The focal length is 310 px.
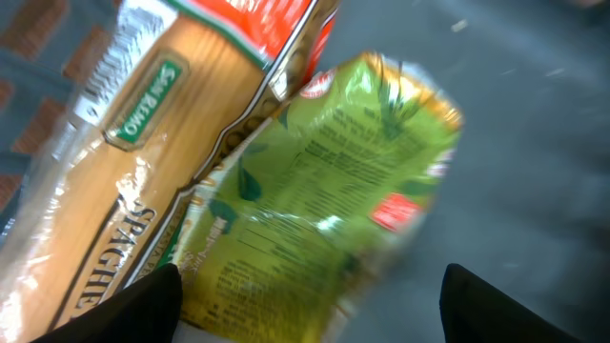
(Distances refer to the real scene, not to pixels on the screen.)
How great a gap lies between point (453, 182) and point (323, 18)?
0.090 m

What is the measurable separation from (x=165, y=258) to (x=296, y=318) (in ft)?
0.161

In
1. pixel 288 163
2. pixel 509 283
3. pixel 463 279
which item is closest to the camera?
pixel 463 279

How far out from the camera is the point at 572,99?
13.8cm

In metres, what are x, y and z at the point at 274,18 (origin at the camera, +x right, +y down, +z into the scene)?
(-0.011, -0.053, 0.106)

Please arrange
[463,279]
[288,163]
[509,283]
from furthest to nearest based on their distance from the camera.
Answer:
[509,283], [288,163], [463,279]

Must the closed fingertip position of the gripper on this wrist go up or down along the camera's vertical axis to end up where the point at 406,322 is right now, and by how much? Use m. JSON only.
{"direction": "down", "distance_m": 0.032}

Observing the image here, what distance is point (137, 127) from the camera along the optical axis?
0.094 meters

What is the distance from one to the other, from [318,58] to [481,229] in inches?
4.13

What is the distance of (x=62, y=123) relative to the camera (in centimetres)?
9.5

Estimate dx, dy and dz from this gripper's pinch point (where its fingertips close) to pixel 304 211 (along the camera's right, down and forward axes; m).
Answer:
(0.000, -0.021, 0.008)

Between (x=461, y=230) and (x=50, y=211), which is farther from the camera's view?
(x=461, y=230)

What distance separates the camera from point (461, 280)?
0.078 m

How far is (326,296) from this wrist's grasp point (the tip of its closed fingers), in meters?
0.016

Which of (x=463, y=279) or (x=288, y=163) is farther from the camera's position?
(x=288, y=163)

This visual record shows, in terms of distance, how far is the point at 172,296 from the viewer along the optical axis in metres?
0.090

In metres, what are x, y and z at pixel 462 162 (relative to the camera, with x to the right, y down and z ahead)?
(0.071, -0.005, 0.140)

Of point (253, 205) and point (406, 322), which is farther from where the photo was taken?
point (406, 322)

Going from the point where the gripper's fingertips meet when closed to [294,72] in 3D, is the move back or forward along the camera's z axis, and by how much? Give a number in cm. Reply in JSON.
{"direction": "forward", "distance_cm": 2.4}

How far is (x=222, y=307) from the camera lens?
96 millimetres

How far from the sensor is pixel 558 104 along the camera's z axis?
139mm

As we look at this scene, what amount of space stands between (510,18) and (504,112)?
0.141ft

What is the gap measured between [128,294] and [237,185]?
42 millimetres

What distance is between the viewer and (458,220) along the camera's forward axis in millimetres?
138

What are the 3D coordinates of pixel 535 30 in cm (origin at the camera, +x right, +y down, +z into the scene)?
(10.3, -6.5, 13.9)

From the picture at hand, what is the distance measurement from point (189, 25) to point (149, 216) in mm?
63

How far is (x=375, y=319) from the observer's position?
13.7 cm
